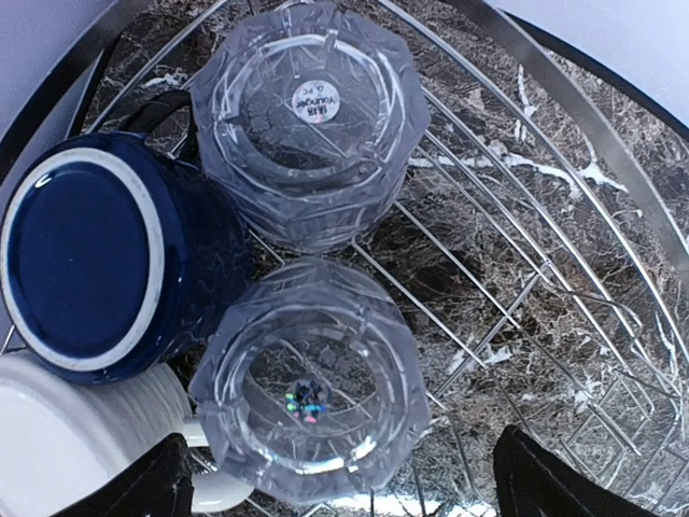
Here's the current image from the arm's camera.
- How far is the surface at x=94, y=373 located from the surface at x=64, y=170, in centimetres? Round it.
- approximately 6 centimetres
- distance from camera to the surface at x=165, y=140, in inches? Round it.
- approximately 8 inches
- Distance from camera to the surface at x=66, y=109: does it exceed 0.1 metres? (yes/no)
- yes
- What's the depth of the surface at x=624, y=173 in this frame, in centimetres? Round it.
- approximately 11 centimetres
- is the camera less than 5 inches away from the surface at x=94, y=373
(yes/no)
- yes
